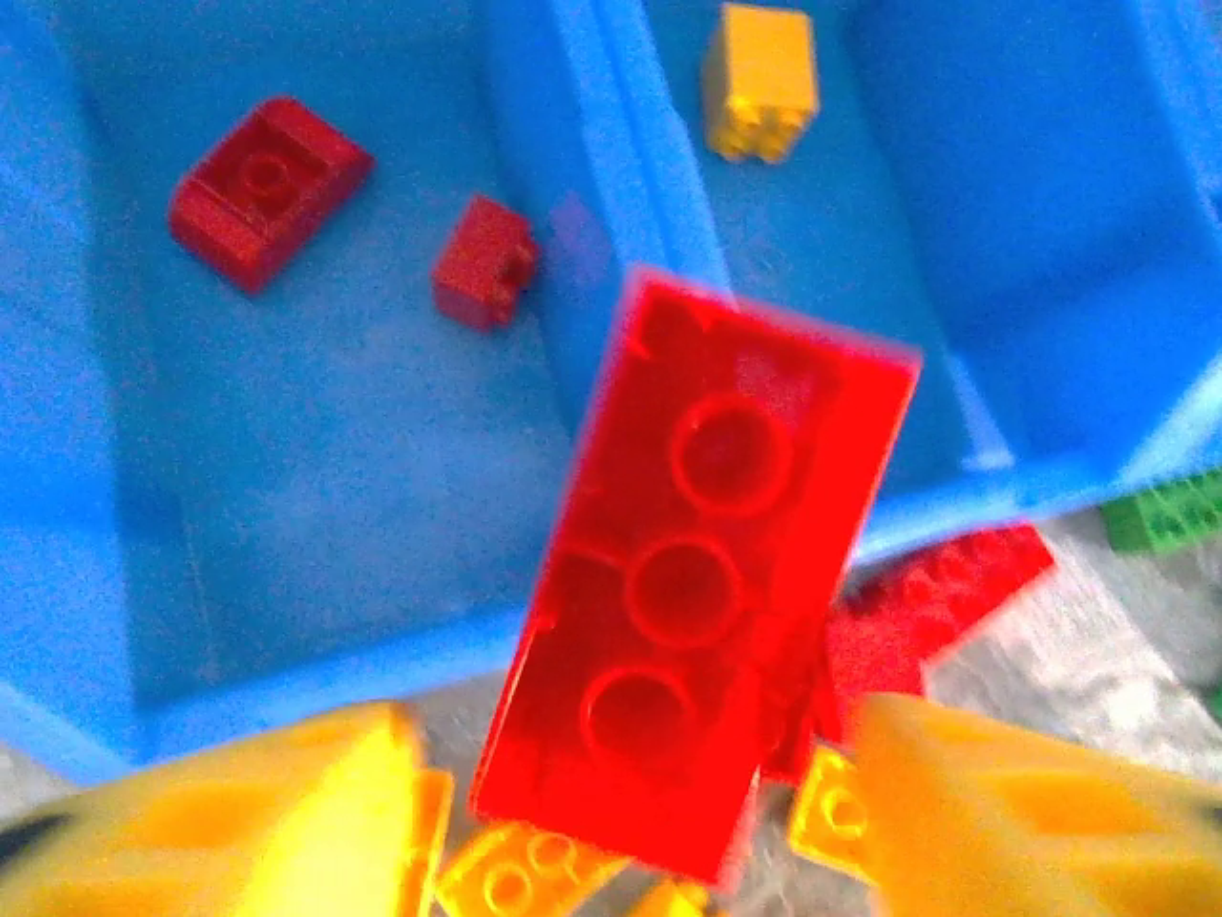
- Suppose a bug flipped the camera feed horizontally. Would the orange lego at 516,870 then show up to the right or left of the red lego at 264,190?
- Left
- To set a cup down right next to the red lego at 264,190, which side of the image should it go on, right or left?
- Left
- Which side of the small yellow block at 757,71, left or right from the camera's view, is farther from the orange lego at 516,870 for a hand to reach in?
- Right
